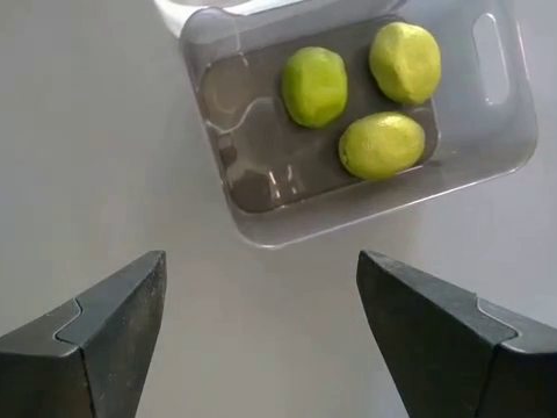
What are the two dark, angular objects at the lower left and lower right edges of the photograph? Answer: The gripper's fingers
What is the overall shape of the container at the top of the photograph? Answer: Rectangular with rounded corners
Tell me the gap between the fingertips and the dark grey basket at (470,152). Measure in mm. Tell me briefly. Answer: It measures 227 mm.
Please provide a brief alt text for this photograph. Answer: Gripper above a bin of fruit
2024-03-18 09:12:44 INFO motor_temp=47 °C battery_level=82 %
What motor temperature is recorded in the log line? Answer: The recorded motor temperature is 47 °C.
